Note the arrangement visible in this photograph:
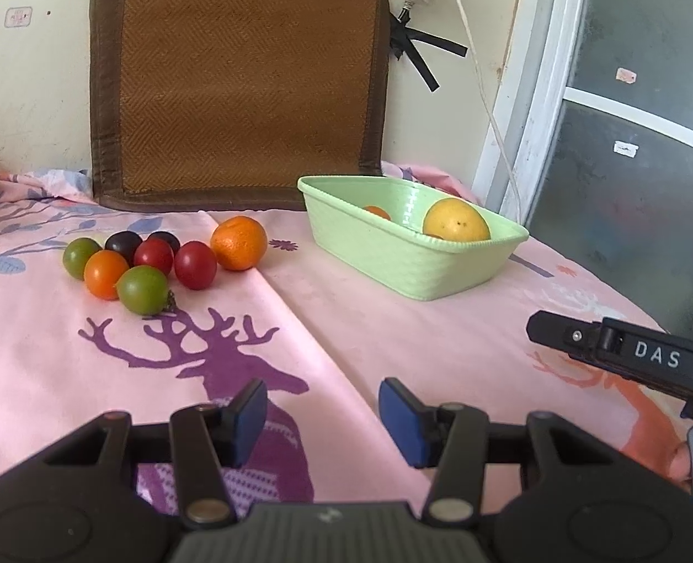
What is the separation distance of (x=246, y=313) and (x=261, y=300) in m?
0.018

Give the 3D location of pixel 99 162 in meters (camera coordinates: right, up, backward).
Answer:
(-0.287, 0.142, -0.403)

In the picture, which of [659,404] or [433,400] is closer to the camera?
[433,400]

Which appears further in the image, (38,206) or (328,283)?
(38,206)

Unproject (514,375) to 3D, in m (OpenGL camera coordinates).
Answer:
(0.107, -0.059, -0.242)

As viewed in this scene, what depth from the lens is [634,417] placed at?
22.7cm

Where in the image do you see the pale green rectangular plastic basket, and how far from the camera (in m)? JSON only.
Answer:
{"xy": [396, 266], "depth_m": 0.296}

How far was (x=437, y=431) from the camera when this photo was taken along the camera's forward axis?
4.00 inches

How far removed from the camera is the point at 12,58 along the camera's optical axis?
292mm

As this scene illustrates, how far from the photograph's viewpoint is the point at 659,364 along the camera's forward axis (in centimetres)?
12.5

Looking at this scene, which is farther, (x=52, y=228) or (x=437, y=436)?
(x=52, y=228)

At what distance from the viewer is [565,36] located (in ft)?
1.744

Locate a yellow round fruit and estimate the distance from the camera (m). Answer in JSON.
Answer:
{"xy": [456, 220], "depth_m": 0.333}

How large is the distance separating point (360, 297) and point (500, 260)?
0.454 ft

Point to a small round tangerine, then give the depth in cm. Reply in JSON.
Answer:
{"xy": [239, 244], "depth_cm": 27.1}

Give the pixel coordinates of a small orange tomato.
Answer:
(377, 212)

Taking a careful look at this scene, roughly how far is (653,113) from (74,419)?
0.715 m

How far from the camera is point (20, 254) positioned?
0.239 m

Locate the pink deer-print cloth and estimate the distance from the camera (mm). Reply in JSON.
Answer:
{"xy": [16, 382], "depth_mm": 142}

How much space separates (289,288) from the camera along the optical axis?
0.279 metres

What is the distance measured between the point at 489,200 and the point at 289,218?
1.503ft

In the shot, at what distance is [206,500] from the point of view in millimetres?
59
